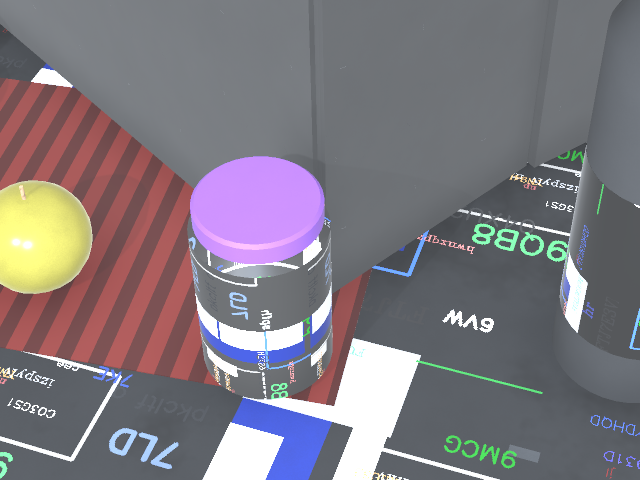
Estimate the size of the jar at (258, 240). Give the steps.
Physical size: about 14.4 cm
Endpoints: (257, 156), (262, 398)
Size in the image = sqrt((262 - 257)^2 + (398 - 156)^2) = 242 px
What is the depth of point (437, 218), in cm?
82.6
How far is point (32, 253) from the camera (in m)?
0.748
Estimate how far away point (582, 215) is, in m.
0.664
